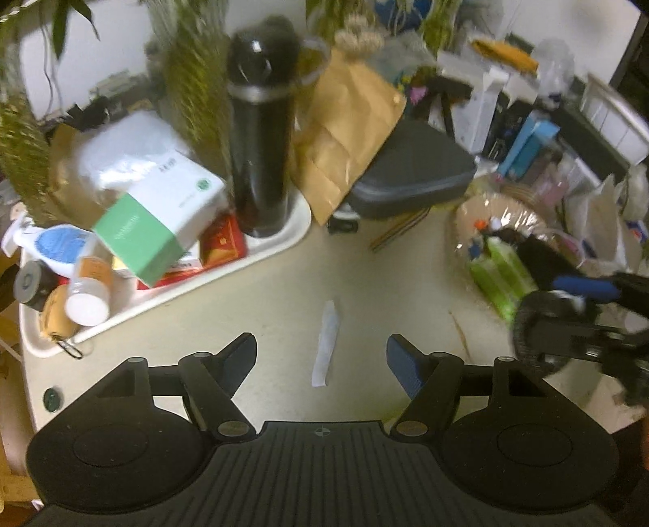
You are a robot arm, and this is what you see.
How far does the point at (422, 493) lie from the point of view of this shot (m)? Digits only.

0.040

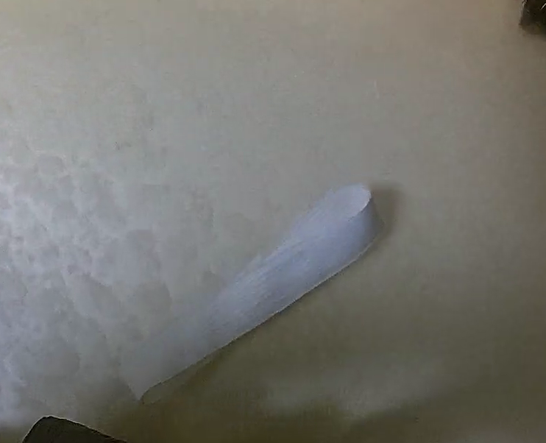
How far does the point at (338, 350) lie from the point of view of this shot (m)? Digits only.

0.171

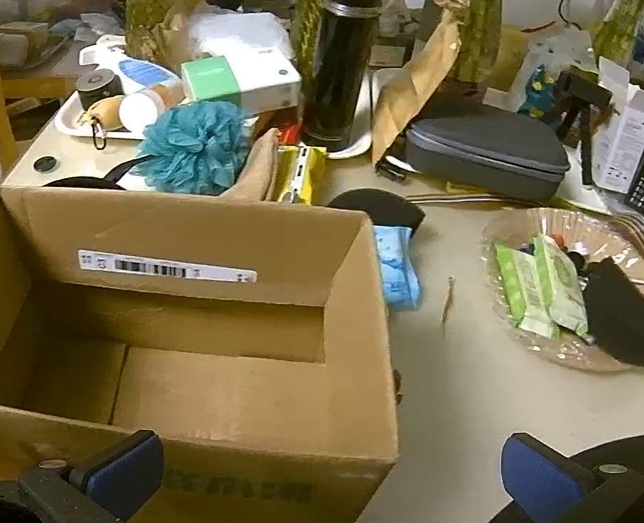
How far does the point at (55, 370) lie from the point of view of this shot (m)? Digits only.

0.384

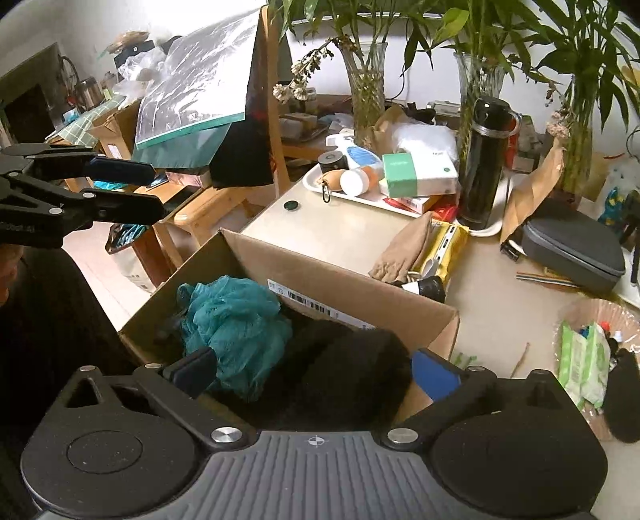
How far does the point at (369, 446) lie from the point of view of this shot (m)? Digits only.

0.053

